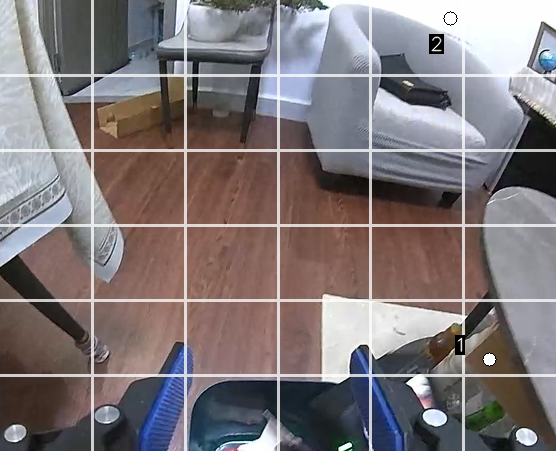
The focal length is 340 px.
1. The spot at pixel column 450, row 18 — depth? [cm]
approx. 122 cm
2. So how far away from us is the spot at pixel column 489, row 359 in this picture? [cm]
approx. 32 cm
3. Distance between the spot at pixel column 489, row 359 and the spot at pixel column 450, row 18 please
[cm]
approx. 158 cm
